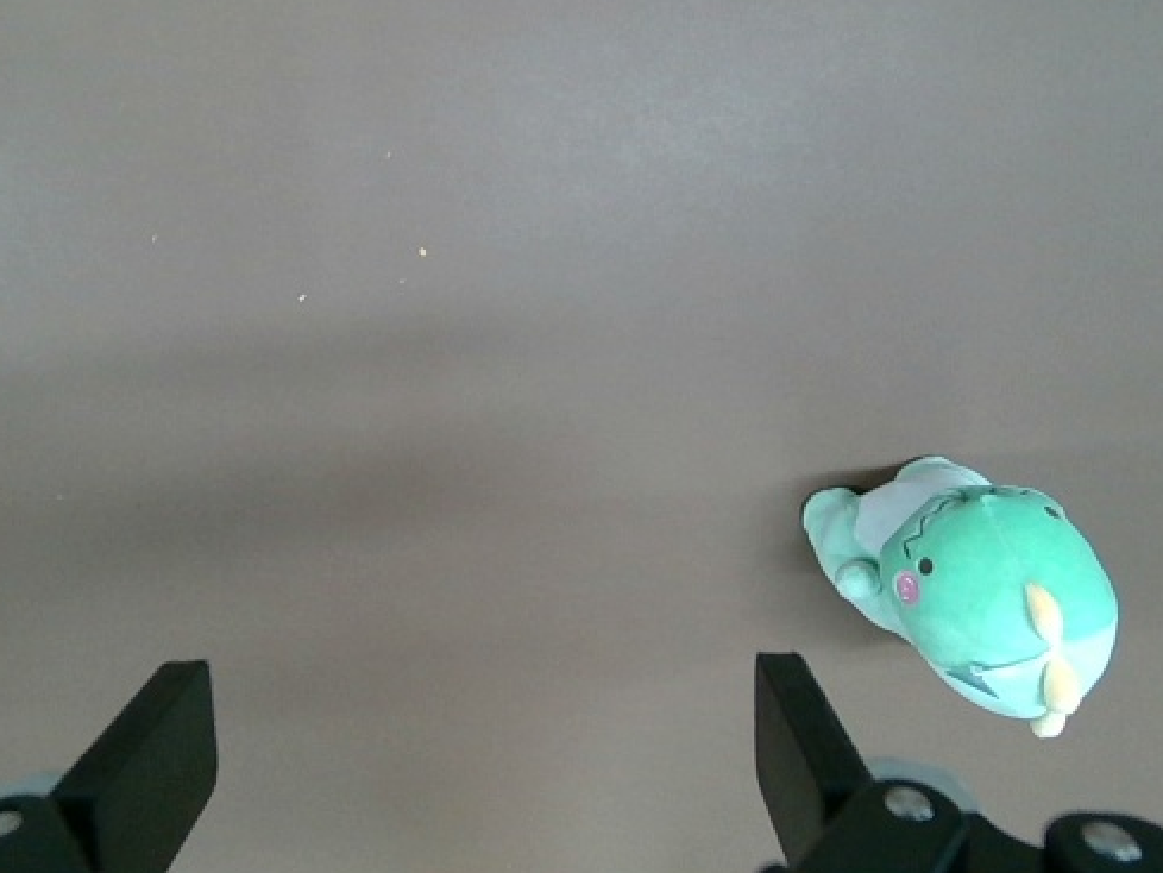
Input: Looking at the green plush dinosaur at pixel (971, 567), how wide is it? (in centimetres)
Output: About 9.8 cm
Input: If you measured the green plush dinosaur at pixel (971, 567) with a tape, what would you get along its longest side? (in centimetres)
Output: About 15.3 cm
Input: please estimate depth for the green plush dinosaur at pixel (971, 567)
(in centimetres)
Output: About 43.6 cm
